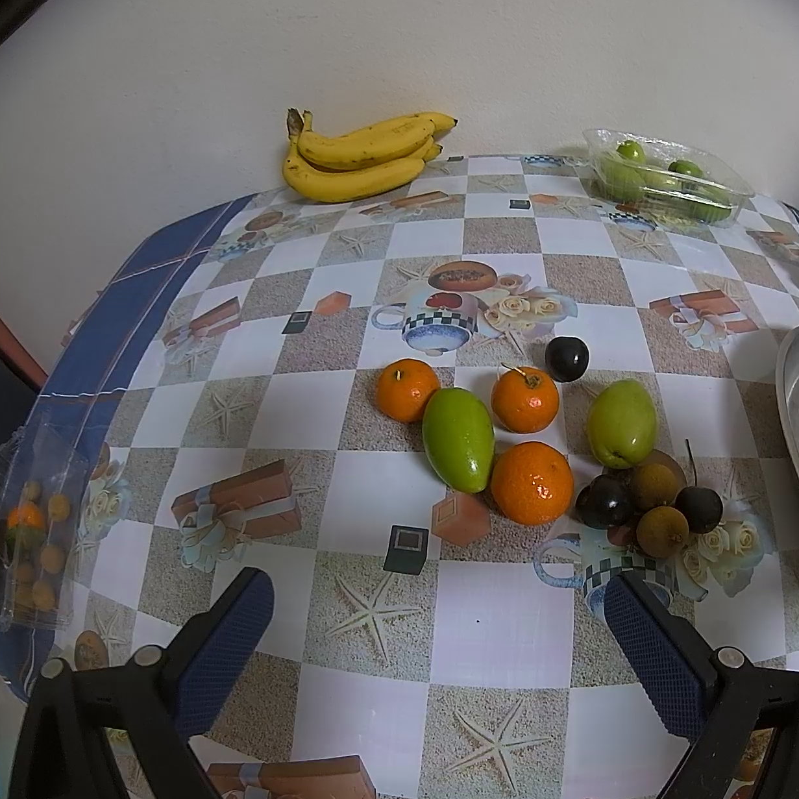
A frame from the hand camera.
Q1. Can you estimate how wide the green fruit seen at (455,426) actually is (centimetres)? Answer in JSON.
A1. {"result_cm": 3.3}

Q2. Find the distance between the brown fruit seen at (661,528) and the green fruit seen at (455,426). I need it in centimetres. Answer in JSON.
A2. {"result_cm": 11.0}

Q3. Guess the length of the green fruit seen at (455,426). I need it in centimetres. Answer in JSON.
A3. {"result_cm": 5.2}

